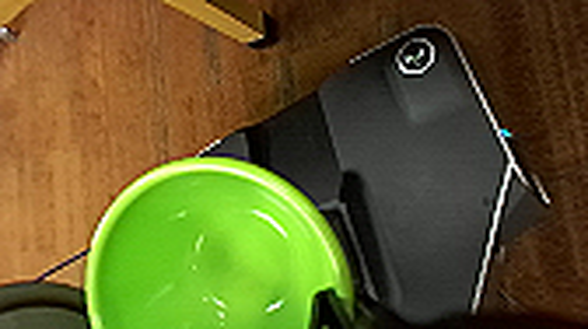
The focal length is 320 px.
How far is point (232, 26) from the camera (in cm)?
82.1
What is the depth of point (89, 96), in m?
1.522
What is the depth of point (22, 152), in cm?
194.6
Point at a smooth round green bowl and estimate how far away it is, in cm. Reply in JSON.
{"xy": [215, 257], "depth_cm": 16.8}
